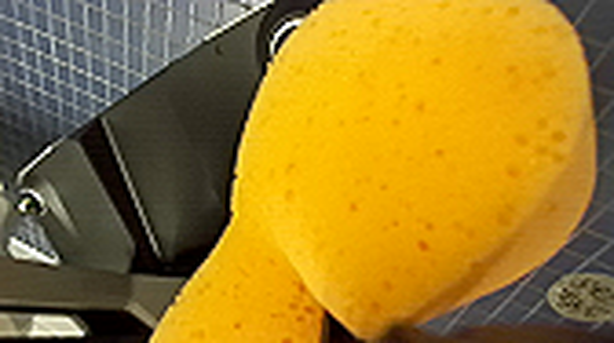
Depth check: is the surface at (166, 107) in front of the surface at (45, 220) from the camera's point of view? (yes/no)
Yes
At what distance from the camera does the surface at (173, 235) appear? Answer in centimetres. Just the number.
47
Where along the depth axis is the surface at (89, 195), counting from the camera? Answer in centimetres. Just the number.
48
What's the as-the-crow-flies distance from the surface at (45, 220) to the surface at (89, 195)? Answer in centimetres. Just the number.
14
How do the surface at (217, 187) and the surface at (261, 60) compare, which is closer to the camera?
surface at (261, 60)
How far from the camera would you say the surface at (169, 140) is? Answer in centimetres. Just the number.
42
